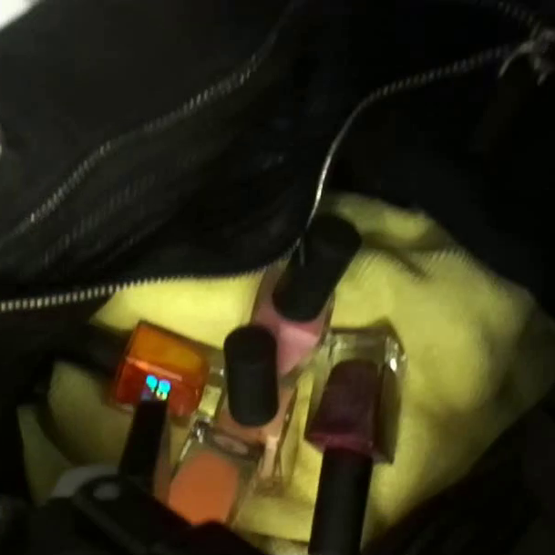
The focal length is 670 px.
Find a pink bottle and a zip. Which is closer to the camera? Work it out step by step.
Pink bottle: at (291, 311), depth ≈ 22.3 cm
Zip: at (498, 56), depth ≈ 17.5 cm
Comparison: 17.5 < 22.3
Closer to the camera: zip
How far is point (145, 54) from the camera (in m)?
0.162
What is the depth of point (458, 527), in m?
0.238
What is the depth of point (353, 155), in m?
0.215
